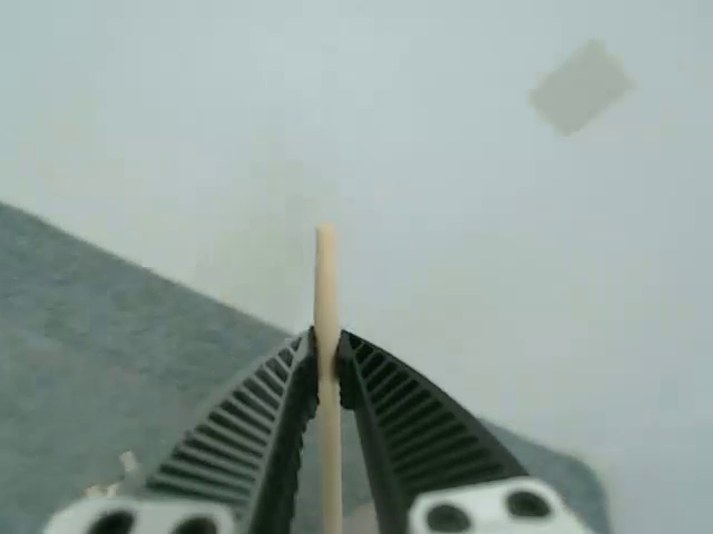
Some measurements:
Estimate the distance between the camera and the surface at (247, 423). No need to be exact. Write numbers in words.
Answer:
ten centimetres
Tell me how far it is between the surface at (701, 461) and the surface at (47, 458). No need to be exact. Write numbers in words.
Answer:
seventy-six centimetres
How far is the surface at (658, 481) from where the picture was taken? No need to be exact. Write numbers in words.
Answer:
seventy-one centimetres
